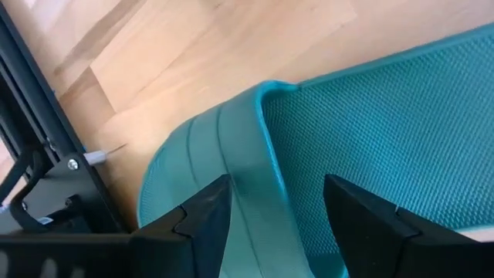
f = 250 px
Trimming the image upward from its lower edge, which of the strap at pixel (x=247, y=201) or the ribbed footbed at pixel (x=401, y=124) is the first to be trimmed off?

The strap.

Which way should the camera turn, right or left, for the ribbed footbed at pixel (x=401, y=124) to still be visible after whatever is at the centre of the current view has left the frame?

Right.

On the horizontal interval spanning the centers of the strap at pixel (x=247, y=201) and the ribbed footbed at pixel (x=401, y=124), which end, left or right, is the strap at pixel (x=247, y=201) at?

Left.

